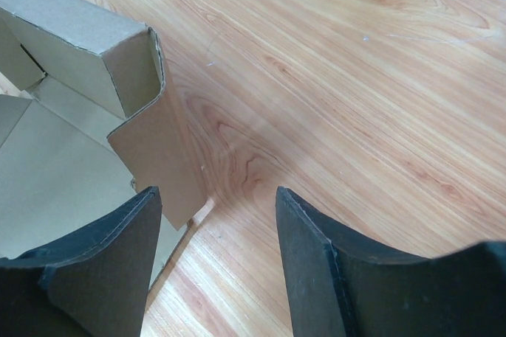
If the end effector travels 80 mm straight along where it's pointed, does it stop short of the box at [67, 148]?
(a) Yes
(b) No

a

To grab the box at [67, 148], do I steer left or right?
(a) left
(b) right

a

